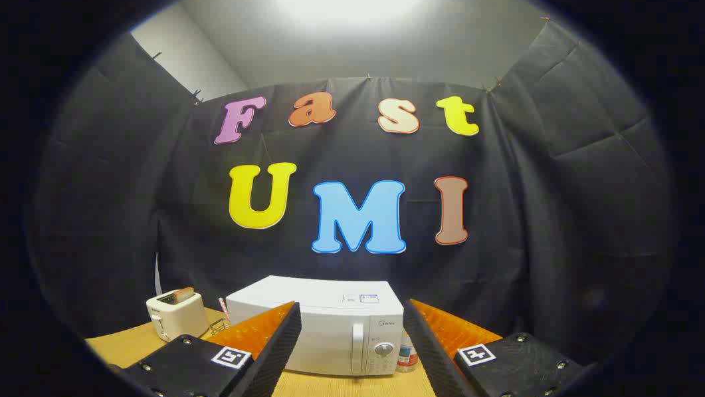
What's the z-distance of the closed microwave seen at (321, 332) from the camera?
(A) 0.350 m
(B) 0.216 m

A

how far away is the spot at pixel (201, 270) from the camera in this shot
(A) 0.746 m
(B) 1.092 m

A

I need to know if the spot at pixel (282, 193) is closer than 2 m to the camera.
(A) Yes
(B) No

A

